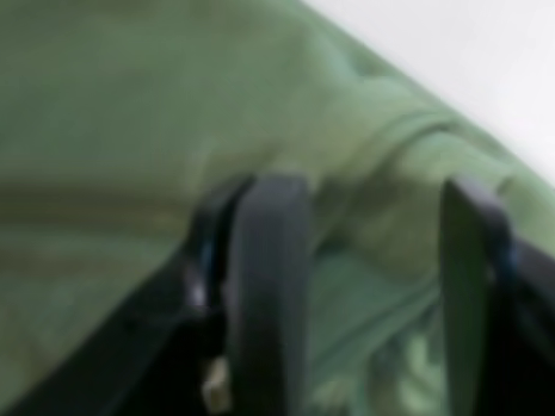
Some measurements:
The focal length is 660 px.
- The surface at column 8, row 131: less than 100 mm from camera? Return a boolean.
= False
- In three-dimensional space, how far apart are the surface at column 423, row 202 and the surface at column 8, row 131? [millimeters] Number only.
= 143
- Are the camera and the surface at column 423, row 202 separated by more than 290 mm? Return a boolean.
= False
